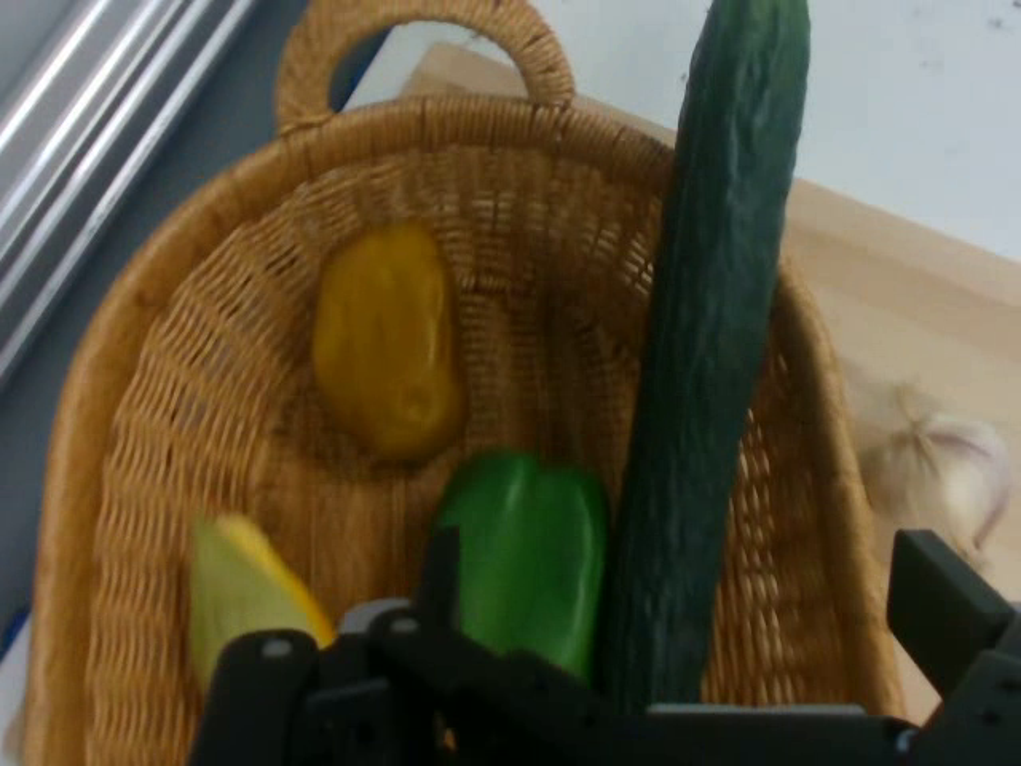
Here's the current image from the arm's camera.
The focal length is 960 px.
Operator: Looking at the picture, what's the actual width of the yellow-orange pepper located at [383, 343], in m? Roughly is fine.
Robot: Roughly 0.05 m
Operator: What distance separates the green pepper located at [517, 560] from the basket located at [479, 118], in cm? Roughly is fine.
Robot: Roughly 16 cm
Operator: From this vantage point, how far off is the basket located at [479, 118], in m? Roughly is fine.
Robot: Roughly 0.36 m
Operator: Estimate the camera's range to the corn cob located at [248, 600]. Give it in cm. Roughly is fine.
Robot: Roughly 32 cm
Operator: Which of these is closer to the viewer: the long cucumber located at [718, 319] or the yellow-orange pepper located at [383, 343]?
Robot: The long cucumber
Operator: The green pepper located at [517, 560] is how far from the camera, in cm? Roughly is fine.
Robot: Roughly 31 cm
